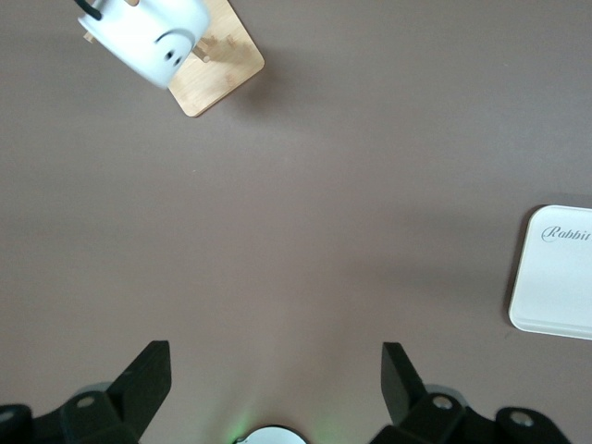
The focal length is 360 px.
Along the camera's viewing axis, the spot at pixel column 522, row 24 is 21.3 inches out.
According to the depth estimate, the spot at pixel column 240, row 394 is 27.9 inches from the camera.
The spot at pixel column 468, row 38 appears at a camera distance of 21.7 inches.
